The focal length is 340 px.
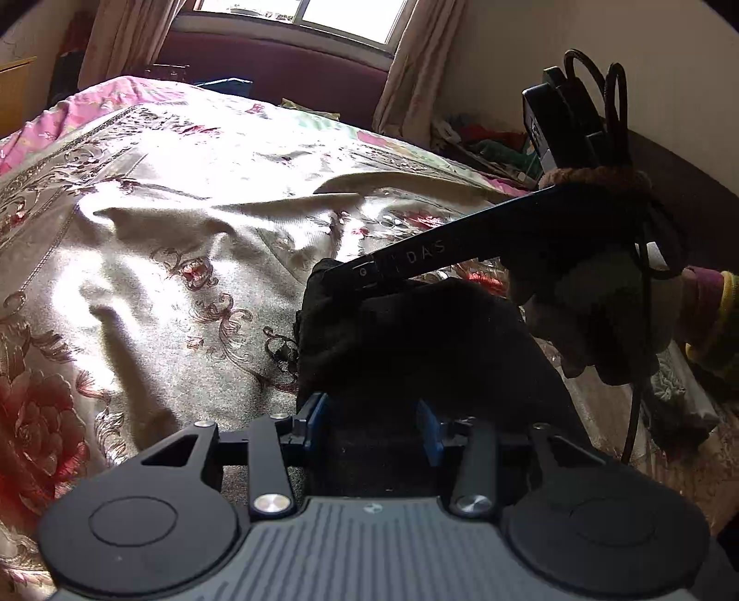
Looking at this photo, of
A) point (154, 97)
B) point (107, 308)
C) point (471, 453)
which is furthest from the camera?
point (154, 97)

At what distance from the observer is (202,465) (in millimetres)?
69

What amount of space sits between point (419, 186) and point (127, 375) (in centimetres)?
58.8

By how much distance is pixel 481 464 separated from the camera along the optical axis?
0.071 m

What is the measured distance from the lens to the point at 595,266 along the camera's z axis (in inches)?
5.68

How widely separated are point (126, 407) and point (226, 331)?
83 millimetres

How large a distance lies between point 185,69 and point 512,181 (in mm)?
1806

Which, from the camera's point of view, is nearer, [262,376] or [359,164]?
[262,376]

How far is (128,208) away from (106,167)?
0.157 m

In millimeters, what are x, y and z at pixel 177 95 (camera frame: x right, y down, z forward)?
(-558, -653, 720)

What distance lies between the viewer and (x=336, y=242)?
1.198 ft

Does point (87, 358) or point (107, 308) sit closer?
point (87, 358)

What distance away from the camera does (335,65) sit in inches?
62.19

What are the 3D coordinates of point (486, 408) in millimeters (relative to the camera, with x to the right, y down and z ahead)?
(62, 47, 171)

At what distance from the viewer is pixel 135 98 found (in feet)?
1.988

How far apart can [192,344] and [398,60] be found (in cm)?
204.3

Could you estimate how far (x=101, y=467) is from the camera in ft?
0.378

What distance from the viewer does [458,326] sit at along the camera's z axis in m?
0.210

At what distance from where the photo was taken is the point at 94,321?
0.164 metres

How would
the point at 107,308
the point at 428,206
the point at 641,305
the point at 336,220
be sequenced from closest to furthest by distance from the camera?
the point at 641,305 < the point at 107,308 < the point at 336,220 < the point at 428,206

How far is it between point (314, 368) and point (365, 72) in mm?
2077

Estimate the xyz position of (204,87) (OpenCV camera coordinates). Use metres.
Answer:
(-0.780, -1.100, 1.206)
